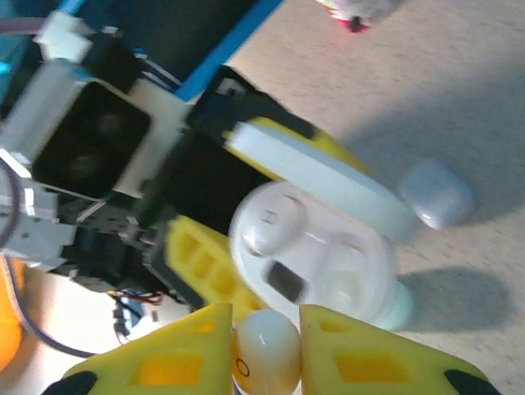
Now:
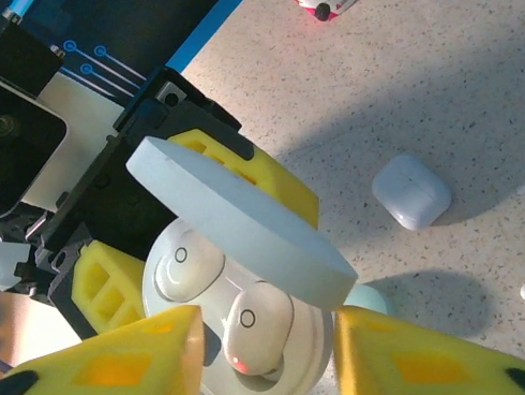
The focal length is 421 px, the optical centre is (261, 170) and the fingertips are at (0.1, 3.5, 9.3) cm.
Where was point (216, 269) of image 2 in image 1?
[300, 226]
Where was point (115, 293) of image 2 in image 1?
[205, 257]
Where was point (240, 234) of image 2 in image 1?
[341, 188]
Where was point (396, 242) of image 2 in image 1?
[421, 240]
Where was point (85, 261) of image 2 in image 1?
[174, 233]
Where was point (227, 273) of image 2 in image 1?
[306, 228]
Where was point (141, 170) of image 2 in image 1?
[248, 144]
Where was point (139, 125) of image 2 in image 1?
[213, 115]
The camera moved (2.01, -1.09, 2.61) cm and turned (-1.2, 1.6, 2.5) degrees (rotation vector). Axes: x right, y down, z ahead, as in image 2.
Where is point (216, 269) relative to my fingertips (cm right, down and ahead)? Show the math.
Same point in image 1: (300, 226)
Lens distortion: small
Corrected for the turn = (300, 226) rotated by (1.2, -1.6, -2.5) degrees = (290, 215)
Disparity in x = 290 − 216 = 74 px
Pixels from centre = 290 − 261 = 29 px
Depth = (focal length × move right − pixels from centre × move ahead) / disparity = (421 × 2.01 − 29 × 2.61) / 74 = (846.21 − 75.69) / 74 = 770.52 / 74 = 10.4 cm
Right of the camera = (x − centre x) × depth / focal length = (216 − 261) × 10.4 / 421 = -1.1 cm
Down from the camera = (y − centre y) × depth / focal length = (269 − 170) × 10.4 / 421 = 2.4 cm
Offset = (right, down, depth) − fingertips = (-1.1, 2.4, 10.4) − (0.1, 3.5, 9.3) = (-1.2, -1.1, 1.1) cm
Would closing now pinch that exact spot? maybe
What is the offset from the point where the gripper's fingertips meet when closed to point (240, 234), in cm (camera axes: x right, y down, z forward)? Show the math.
Same point in image 1: (341, 188)
Lens distortion: small
Corrected for the turn = (341, 188) rotated by (1.2, -1.6, -2.5) degrees = (329, 176)
Disparity in x = 329 − 240 = 89 px
Pixels from centre = 329 − 261 = 68 px
Depth = (focal length × move right − pixels from centre × move ahead) / disparity = (421 × 2.01 − 68 × 2.61) / 89 = (846.21 − 177.48) / 89 = 668.73 / 89 = 7.5 cm
Right of the camera = (x − centre x) × depth / focal length = (240 − 261) × 7.5 / 421 = -0.4 cm
Down from the camera = (y − centre y) × depth / focal length = (234 − 170) × 7.5 / 421 = 1.1 cm
Offset = (right, down, depth) − fingertips = (-0.4, 1.1, 7.5) − (0.1, 3.5, 9.3) = (-0.5, -2.4, -1.8) cm
Would closing now pinch that exact spot? no
